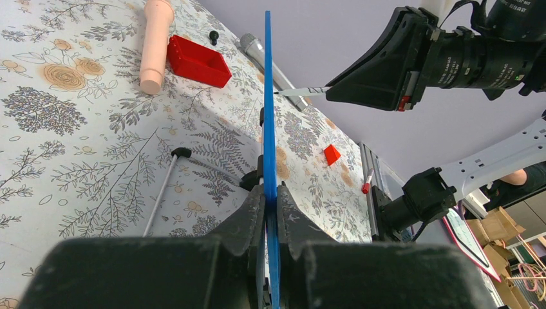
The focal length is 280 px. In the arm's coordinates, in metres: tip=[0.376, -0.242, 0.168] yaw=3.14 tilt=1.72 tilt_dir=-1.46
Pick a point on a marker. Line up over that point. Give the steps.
Marker: pixel (315, 90)
Where the gripper would land: (156, 296)
Offset right in the image ≈ 0.070 m
Offset up in the image ≈ 0.211 m
Image right, in the arm's axes = (cos(yaw), sin(yaw)) = (cos(3.14), sin(3.14)) = (-1.000, 0.002)
Image up, in the arm's axes = (-sin(yaw), cos(yaw)) = (-0.002, -1.000)
Move = offset right × image right + offset up × image up = 0.070 × (-1.000, 0.002) + 0.211 × (-0.002, -1.000) = (-0.070, -0.211) m
Goal = tip + move = (0.376, -0.242) + (-0.070, -0.211) = (0.306, -0.453) m
Distance to move = √((-0.070)² + (-0.211)²) = 0.222 m
Lined up already (within 0.02 m)? 0.222 ≥ 0.02, so no
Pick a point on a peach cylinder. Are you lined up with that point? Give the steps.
Peach cylinder: pixel (154, 22)
Where the gripper would land: (156, 296)
Offset right in the image ≈ -0.148 m
Offset up in the image ≈ 0.368 m
Image right, in the arm's axes = (cos(yaw), sin(yaw)) = (cos(3.14), sin(3.14)) = (-1.000, 0.002)
Image up, in the arm's axes = (-sin(yaw), cos(yaw)) = (-0.002, -1.000)
Move = offset right × image right + offset up × image up = -0.148 × (-1.000, 0.002) + 0.368 × (-0.002, -1.000) = (0.147, -0.368) m
Goal = tip + move = (0.376, -0.242) + (0.147, -0.368) = (0.523, -0.610) m
Distance to move = √(0.147² + (-0.368)²) = 0.396 m
Lined up (within 0.02 m)? 0.396 ≥ 0.02, so no
